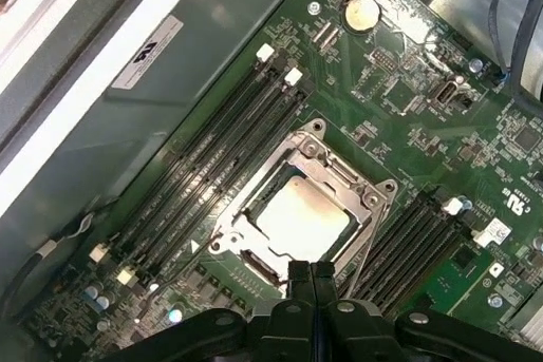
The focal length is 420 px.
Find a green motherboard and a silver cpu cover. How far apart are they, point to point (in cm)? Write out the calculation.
Green motherboard: pixel (492, 216), depth ~ 24.7 cm
Silver cpu cover: pixel (304, 208), depth ~ 24.0 cm
Offset in the image plane ~ 11.2 cm
Depth offset = 24.7 - 24.0 = 0.7 cm
Distance = sqrt(offset in the image plane**2 + depth offset**2) = sqrt(11.2**2 + 0.7**2) = 11.2 cm
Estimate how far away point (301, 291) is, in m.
0.14
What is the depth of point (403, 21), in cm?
24.6
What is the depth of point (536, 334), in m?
0.24
